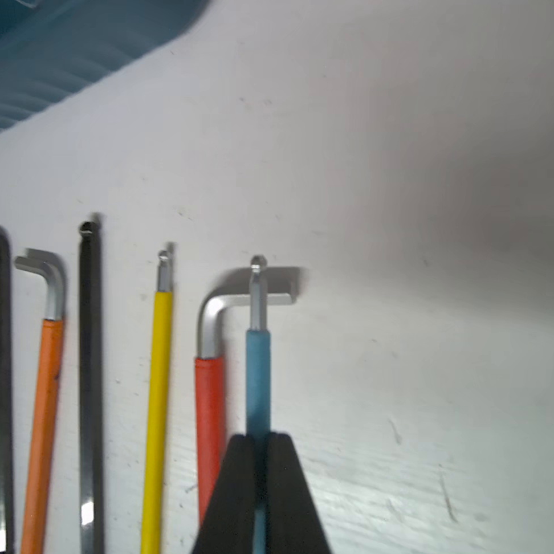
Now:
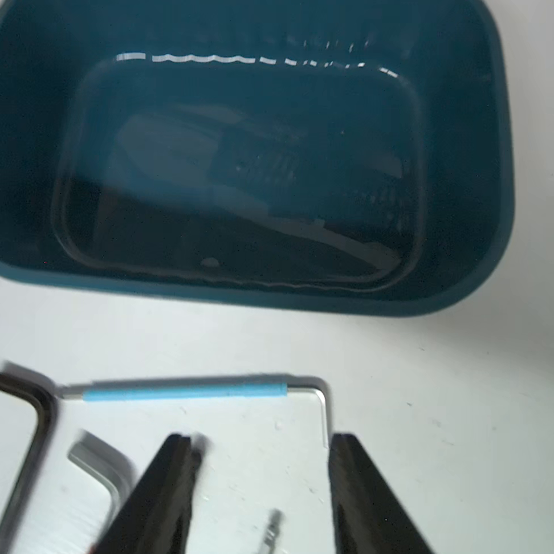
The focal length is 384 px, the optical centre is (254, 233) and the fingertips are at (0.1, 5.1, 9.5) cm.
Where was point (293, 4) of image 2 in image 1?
out of view
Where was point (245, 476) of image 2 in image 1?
[132, 227]
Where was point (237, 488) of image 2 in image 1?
[129, 238]
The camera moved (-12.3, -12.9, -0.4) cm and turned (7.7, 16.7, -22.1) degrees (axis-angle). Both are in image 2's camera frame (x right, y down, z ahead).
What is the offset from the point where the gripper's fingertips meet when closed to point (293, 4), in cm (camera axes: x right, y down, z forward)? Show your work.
Same point in image 1: out of view, so can't triangulate
Depth ≈ 22.3 cm
Right of the camera ≈ 2.3 cm
Down from the camera ≈ -12.4 cm
Offset = (right, down, depth) - fingertips = (2.3, -12.4, 22.3) - (0.1, 5.1, 9.5) = (2.2, -17.5, 12.8) cm
Between the fingers? no
